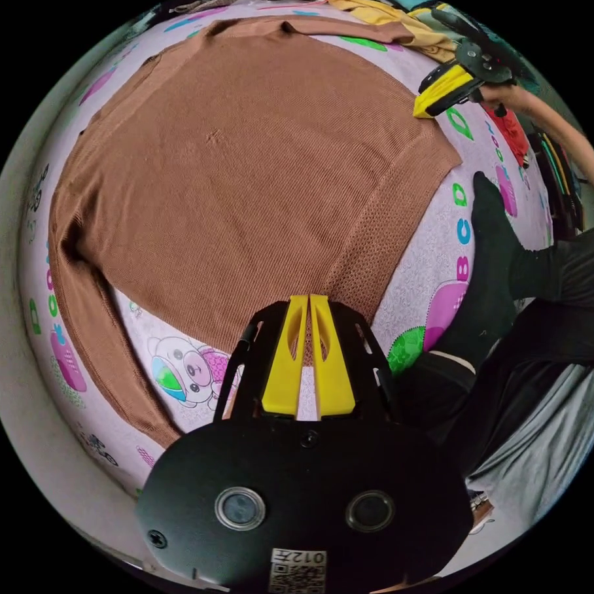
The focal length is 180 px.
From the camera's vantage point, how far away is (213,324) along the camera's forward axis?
0.190 m

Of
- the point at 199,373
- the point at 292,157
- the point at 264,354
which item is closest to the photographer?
the point at 264,354

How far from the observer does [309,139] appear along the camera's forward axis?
162 millimetres

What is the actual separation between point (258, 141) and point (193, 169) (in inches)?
3.00

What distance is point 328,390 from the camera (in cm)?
6.7

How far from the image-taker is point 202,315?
18.8cm

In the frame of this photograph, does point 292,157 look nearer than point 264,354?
No

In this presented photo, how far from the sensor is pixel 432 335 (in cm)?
23.6

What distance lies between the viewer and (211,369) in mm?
206

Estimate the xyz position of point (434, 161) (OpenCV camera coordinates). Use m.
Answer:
(0.200, -0.203, 0.181)

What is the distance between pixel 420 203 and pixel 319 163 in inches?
5.52

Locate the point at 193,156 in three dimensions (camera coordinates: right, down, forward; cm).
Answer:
(-11.6, -15.7, 15.2)

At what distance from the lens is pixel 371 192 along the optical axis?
0.600 ft

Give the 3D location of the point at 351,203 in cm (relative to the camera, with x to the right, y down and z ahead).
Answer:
(5.9, -10.3, 18.2)

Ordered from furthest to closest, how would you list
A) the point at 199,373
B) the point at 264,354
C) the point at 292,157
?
the point at 199,373
the point at 292,157
the point at 264,354

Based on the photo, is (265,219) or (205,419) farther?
(205,419)

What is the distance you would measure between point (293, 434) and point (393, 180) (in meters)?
0.257

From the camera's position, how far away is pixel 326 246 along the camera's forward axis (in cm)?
18.7

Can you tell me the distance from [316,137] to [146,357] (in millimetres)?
342

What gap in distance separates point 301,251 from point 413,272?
150 millimetres

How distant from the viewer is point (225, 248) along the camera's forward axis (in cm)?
17.8

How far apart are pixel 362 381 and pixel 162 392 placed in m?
0.279

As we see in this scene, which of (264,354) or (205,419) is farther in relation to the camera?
(205,419)
